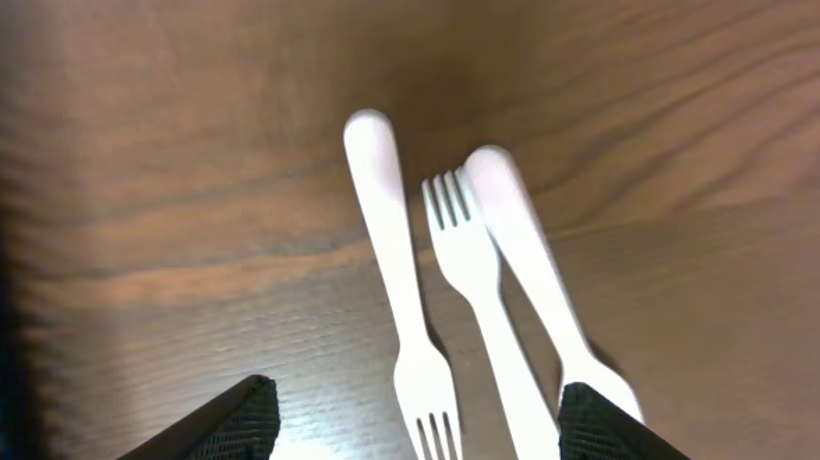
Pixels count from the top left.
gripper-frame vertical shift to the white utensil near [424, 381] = down: 7 centimetres
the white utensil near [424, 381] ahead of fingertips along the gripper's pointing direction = 9 centimetres
